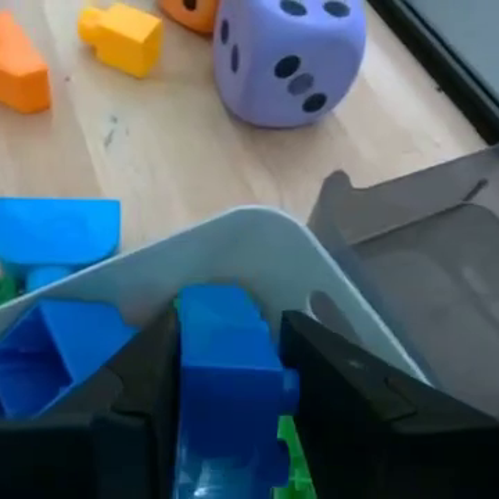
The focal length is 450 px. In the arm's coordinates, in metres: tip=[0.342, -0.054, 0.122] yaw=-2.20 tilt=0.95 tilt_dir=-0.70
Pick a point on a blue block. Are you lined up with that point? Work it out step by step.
Blue block: pixel (239, 388)
Where the gripper would land if lowered vertically: (233, 328)
Gap right in the picture ~ -0.002 m
Gap up in the picture ~ -0.019 m
Picture right, in the arm's axes = (cos(yaw), sin(yaw)) = (cos(-2.20), sin(-2.20)) = (-0.589, -0.808)
Picture up, in the arm's axes = (-sin(yaw), cos(yaw)) = (0.808, -0.589)
Move = gap right * picture right + gap up * picture up = -0.002 * (-0.589, -0.808) + (-0.019) * (0.808, -0.589) = (-0.014, 0.013) m
Target = tip + move = (0.342, -0.054) + (-0.014, 0.013) = (0.328, -0.041) m
Length of the move = sqrt((-0.014)**2 + 0.013**2) = 0.019 m
Lined up (within 0.02 m)? 0.019 < 0.02, so yes
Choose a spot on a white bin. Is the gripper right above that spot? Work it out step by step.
White bin: pixel (248, 248)
Where the gripper would land if lowered vertically: (233, 328)
Gap right in the picture ~ 0.021 m
Gap up in the picture ~ 0.065 m
Picture right, in the arm's axes = (cos(yaw), sin(yaw)) = (cos(-2.20), sin(-2.20)) = (-0.589, -0.808)
Picture up, in the arm's axes = (-sin(yaw), cos(yaw)) = (0.808, -0.589)
Move = gap right * picture right + gap up * picture up = 0.021 * (-0.589, -0.808) + 0.065 * (0.808, -0.589) = (0.040, -0.055) m
Target = tip + move = (0.342, -0.054) + (0.040, -0.055) = (0.382, -0.109) m
Length of the move = sqrt(0.040**2 + (-0.055)**2) = 0.068 m
Lined up (within 0.02 m)? 0.068 >= 0.02, so no
